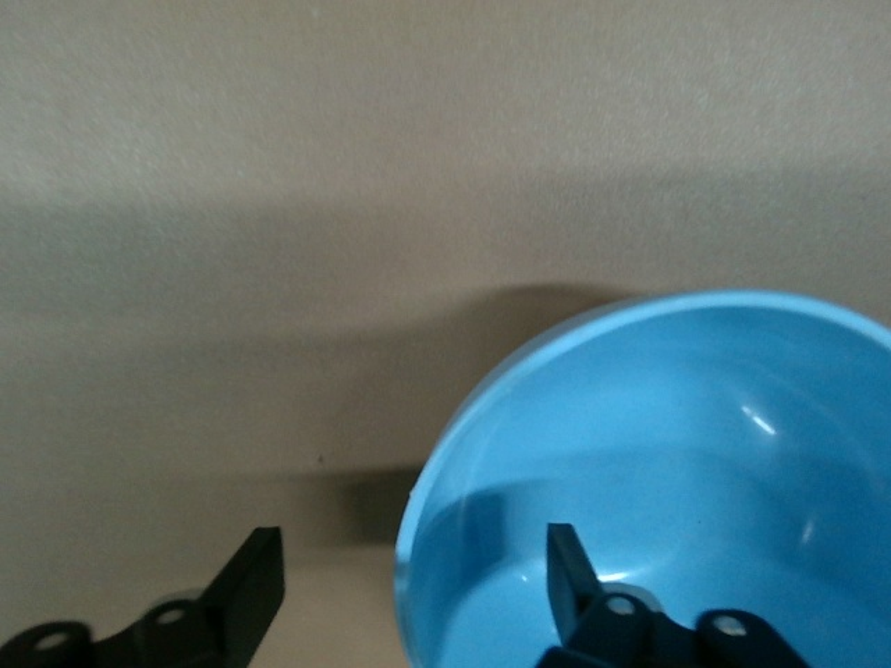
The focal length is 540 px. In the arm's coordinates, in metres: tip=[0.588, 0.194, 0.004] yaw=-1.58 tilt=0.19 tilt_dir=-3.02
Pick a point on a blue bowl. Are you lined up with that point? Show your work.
Blue bowl: pixel (706, 432)
Spot straight below the gripper: (415, 543)
Error right in the picture ≈ 0.086 m
Error up in the picture ≈ 0.035 m
Picture right, in the arm's axes = (cos(yaw), sin(yaw)) = (cos(-1.58), sin(-1.58)) = (-0.009, -1.000)
Picture up, in the arm's axes = (-sin(yaw), cos(yaw)) = (1.000, -0.009)
Move = error right × picture right + error up × picture up = 0.086 × (-0.009, -1.000) + 0.035 × (1.000, -0.009) = (0.034, -0.086) m
Target = tip + move = (0.588, 0.194) + (0.034, -0.086) = (0.622, 0.108) m
Length of the move = √(0.034² + (-0.086)²) = 0.092 m
Lined up (within 0.02 m)? 0.092 ≥ 0.02, so no
